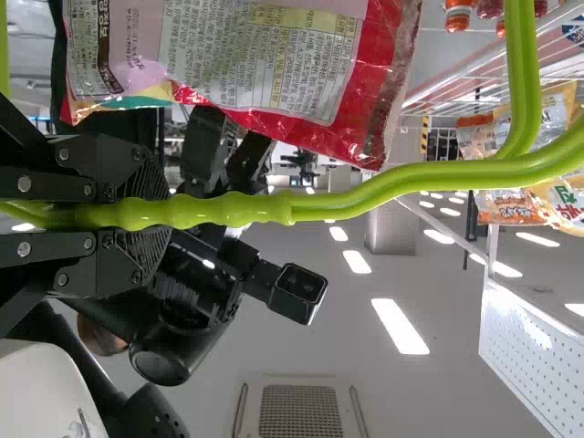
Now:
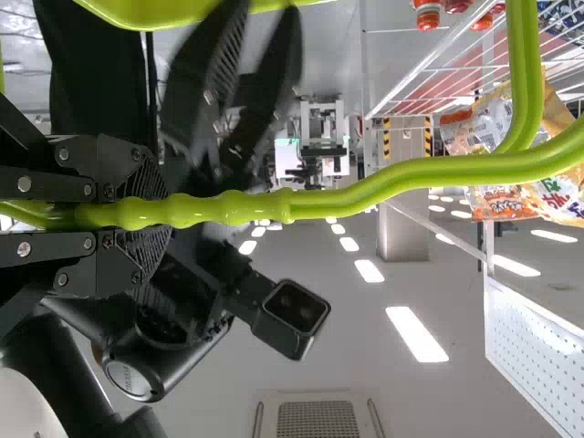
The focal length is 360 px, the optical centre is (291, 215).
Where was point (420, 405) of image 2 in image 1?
[399, 394]
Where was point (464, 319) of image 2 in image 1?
[446, 315]
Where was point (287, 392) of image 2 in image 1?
[272, 375]
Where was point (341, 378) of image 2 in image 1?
[325, 364]
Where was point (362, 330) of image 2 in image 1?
[348, 319]
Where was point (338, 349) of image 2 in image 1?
[323, 337]
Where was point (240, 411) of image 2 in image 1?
[224, 391]
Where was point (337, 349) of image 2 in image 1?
[322, 337]
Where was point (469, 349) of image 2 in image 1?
[450, 343]
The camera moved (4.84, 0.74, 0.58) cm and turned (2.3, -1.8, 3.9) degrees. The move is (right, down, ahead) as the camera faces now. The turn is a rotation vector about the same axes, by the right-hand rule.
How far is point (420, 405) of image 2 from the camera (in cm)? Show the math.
Same point in image 1: (399, 394)
Lens distortion: small
Without the rotation = (399, 394) rotated by (-2.3, 1.8, -3.9) degrees = (427, 406)
Disparity in x = 427 - 420 = 7 px, too small to triangulate
Depth ~ 224.5 cm
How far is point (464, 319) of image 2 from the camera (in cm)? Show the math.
Same point in image 1: (446, 315)
Lens distortion: small
Without the rotation = (446, 315) rotated by (-2.3, 1.8, -3.9) degrees = (469, 321)
Disparity in x = 469 - 464 = 5 px, too small to triangulate
Depth ~ 318.7 cm
